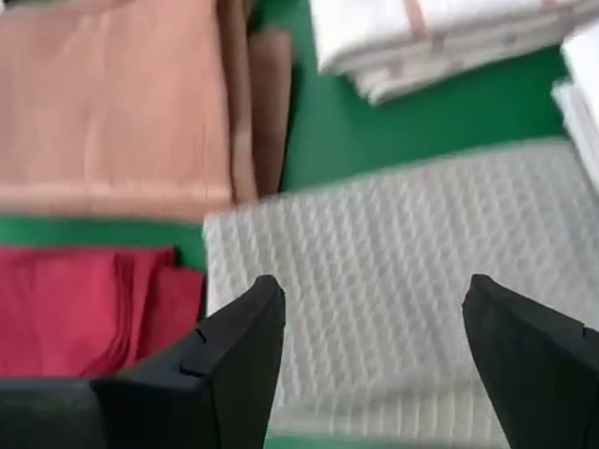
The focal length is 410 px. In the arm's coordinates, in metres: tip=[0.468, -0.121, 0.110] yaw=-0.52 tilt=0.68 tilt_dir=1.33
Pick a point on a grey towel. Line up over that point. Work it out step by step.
Grey towel: at (434, 285)
Spot straight below the gripper: (397, 319)
Error right in the image ≈ 0.017 m
Error up in the image ≈ 0.015 m
Image right, in the arm's axes = (cos(yaw), sin(yaw)) = (cos(-0.52), sin(-0.52)) = (0.868, -0.497)
Image up, in the arm's axes = (-sin(yaw), cos(yaw)) = (0.497, 0.868)
Move = error right * image right + error up * image up = 0.017 * (0.868, -0.497) + 0.015 * (0.497, 0.868) = (0.022, 0.005) m
Target = tip + move = (0.468, -0.121) + (0.022, 0.005) = (0.490, -0.116) m
Distance to move = sqrt(0.022^2 + 0.005^2) = 0.023 m
Already lined up (within 0.02 m)? 0.023 >= 0.02, so no
